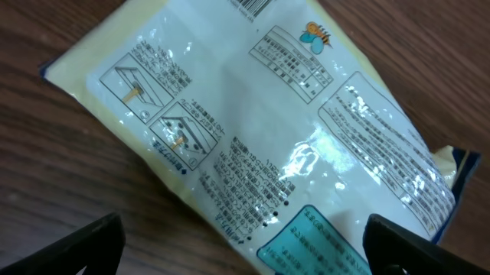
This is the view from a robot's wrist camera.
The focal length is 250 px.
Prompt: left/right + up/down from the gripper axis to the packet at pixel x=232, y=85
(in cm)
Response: 1 to the left; 4 up

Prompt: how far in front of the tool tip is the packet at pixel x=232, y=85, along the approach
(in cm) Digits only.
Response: 5

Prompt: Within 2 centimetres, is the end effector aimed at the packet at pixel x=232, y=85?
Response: nope

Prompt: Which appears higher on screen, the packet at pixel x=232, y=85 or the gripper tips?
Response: the packet at pixel x=232, y=85

